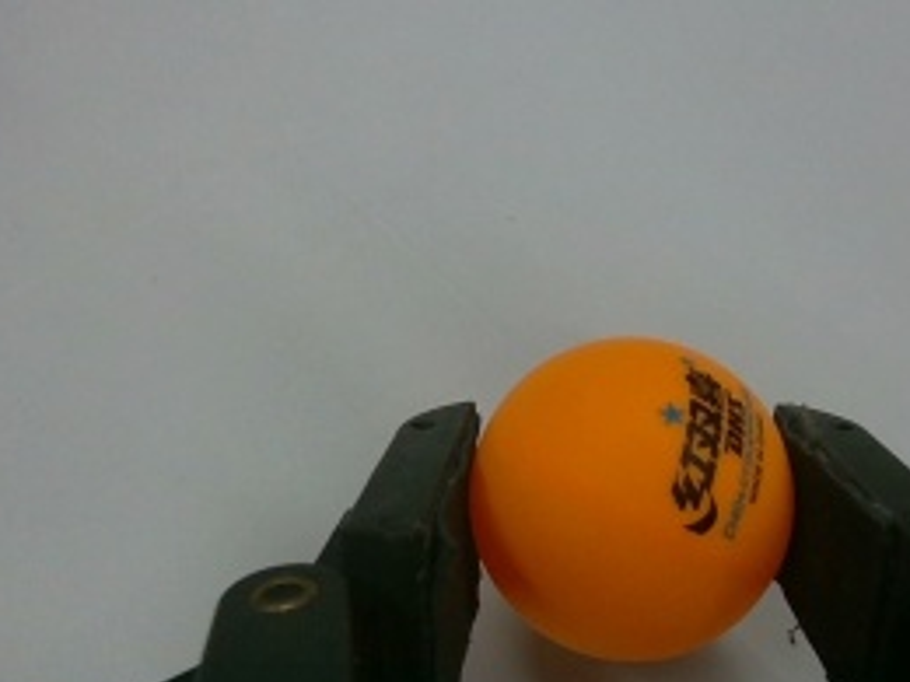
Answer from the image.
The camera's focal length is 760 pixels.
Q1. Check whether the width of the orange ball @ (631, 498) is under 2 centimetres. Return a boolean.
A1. False

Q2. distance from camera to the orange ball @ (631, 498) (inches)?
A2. 2.6

